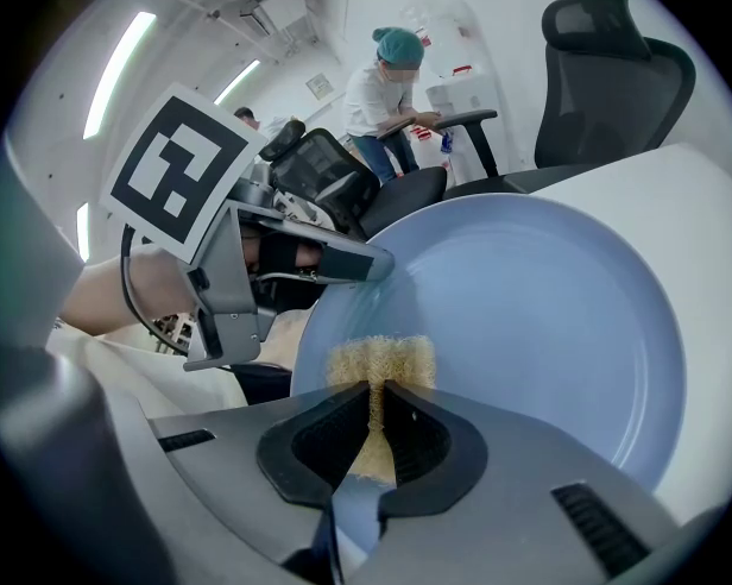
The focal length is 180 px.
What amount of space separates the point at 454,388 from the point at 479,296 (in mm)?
68

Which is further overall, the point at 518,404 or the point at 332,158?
the point at 332,158

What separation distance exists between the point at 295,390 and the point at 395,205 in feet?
2.942

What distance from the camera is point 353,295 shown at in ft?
0.542

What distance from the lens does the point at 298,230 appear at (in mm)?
92

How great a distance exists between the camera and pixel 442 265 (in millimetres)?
147

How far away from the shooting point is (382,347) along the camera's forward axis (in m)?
0.117

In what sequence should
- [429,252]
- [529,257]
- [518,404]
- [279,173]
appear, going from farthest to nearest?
[279,173], [429,252], [529,257], [518,404]

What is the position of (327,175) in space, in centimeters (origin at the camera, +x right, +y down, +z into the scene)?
(-22.8, -67.1, 92.6)

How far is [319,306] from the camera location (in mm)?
161

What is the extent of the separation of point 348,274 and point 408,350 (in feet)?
0.216

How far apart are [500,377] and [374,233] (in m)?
0.773

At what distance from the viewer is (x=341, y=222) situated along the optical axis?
889mm

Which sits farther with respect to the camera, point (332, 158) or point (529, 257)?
point (332, 158)

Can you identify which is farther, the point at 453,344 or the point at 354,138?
the point at 354,138

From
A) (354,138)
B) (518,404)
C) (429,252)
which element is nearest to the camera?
(518,404)

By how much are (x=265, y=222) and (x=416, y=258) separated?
126 mm

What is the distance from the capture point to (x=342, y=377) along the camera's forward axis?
0.119 m

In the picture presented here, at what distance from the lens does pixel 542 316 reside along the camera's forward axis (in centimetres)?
8.6

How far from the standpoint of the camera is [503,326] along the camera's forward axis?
0.100 meters

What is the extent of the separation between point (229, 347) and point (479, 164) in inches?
50.45

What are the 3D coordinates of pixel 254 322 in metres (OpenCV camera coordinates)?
(-0.073, 0.020, 0.108)

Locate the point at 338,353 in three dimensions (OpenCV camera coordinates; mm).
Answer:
(-20, 44, 125)
